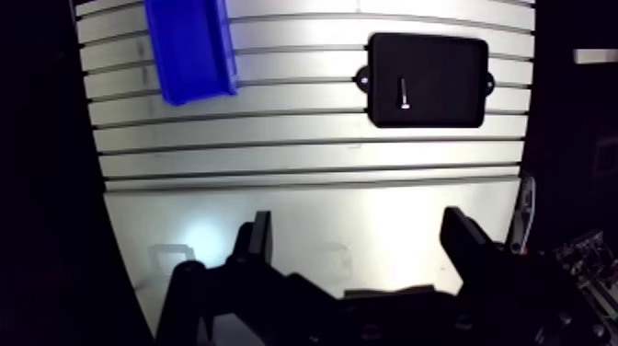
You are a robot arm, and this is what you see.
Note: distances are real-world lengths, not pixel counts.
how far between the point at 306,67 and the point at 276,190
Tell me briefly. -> ~20.7 centimetres
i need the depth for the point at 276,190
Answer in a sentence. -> The point at 276,190 sits about 59.1 centimetres away.
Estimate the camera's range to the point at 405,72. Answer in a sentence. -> It's 51.6 centimetres away.
